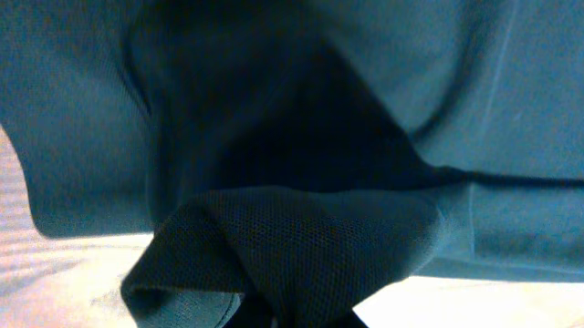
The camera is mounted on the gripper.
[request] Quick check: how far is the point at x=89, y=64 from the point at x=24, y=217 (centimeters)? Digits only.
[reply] 9.3
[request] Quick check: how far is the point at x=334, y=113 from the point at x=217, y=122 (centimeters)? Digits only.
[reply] 6.1
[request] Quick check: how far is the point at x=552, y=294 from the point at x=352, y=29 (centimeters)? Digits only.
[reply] 29.5
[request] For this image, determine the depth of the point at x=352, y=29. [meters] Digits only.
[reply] 0.145
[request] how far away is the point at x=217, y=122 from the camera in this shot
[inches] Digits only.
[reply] 5.9
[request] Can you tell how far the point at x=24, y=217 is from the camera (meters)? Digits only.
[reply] 0.156
